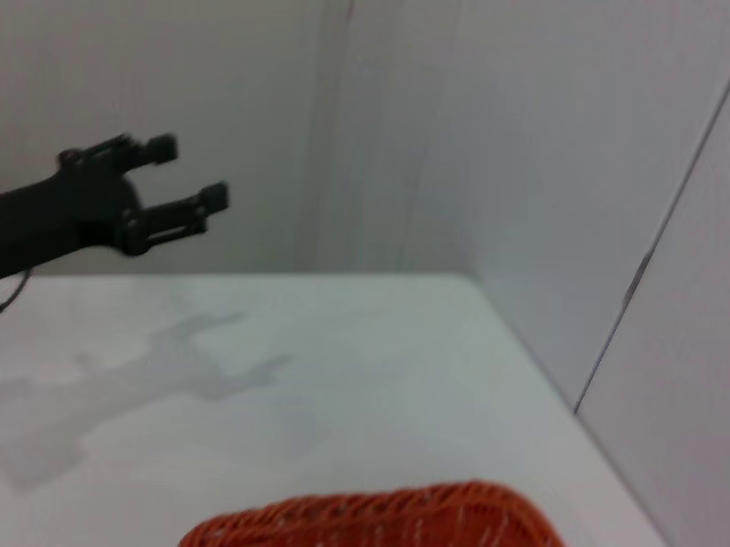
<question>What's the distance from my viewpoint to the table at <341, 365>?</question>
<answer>Estimated at 66.3 cm.</answer>
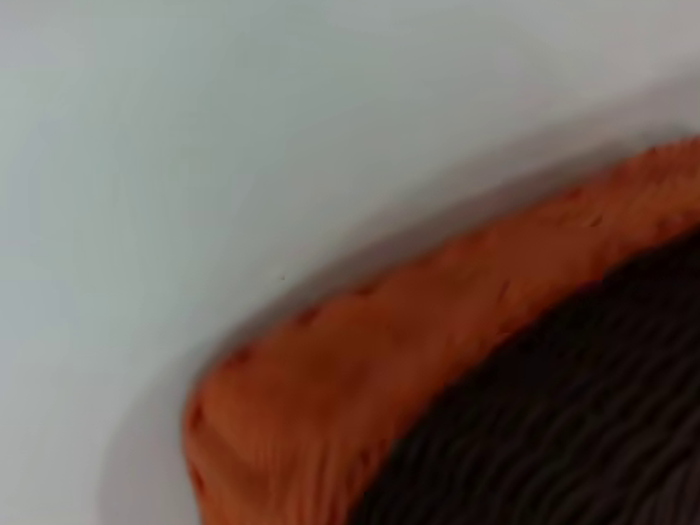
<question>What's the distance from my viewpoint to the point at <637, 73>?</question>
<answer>Estimated at 36.4 cm.</answer>
